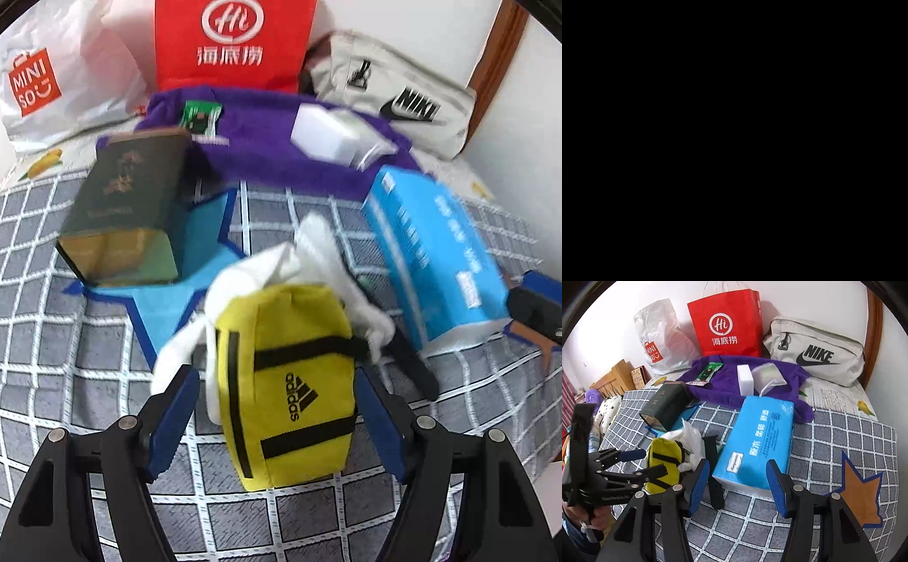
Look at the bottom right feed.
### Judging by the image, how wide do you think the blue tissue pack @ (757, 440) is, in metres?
0.088 m

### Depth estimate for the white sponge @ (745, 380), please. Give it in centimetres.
27.6 cm

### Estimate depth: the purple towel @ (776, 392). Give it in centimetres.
30.6 cm

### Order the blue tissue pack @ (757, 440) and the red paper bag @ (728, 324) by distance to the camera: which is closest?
the blue tissue pack

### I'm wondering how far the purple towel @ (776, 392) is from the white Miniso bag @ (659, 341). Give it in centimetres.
44.1 cm

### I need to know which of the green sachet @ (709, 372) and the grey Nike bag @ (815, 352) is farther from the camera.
the green sachet

